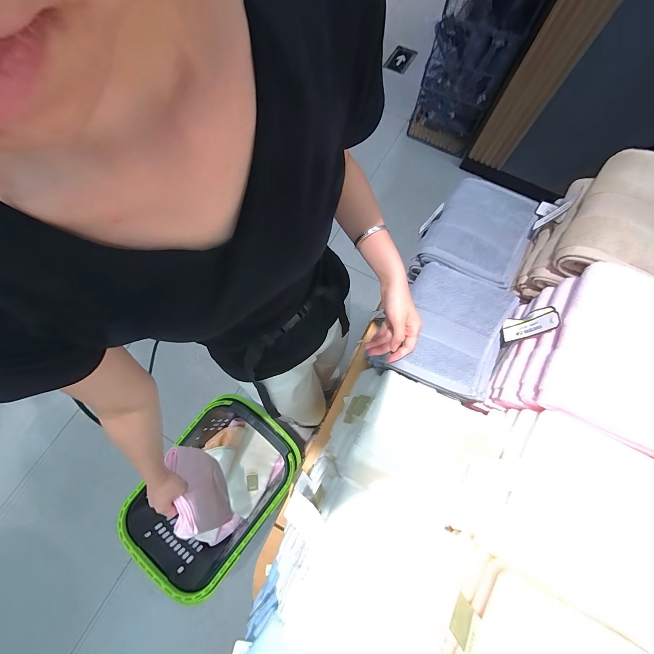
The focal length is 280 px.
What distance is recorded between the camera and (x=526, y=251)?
0.527 meters

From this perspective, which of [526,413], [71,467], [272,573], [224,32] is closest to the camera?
[224,32]

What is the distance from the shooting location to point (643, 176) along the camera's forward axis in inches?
15.64

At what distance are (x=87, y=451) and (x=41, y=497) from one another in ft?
0.713

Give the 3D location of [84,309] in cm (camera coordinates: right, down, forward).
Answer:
(-16.9, -1.2, 19.6)

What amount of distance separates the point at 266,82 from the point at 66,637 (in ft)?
6.053

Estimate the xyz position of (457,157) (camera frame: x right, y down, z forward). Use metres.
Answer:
(0.878, -1.139, 1.881)

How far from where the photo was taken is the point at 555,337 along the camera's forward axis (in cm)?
37.6

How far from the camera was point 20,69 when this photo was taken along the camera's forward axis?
0.054 metres

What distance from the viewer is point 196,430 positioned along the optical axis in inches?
36.59

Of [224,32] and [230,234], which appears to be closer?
[224,32]

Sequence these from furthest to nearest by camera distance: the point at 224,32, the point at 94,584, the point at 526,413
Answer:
1. the point at 94,584
2. the point at 526,413
3. the point at 224,32

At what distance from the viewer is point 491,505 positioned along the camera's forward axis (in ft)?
1.245

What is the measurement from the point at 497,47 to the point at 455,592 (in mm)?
2158

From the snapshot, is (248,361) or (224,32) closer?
(224,32)

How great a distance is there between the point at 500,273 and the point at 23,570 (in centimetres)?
197.7

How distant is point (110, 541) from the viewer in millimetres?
1253

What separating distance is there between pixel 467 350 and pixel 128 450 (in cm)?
56.4

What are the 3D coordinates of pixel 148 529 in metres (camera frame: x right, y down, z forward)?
(-0.571, 0.649, 0.894)

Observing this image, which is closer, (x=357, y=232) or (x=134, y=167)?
(x=134, y=167)

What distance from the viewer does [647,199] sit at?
15.31 inches

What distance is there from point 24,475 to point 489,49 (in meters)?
3.022

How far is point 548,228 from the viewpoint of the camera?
504mm
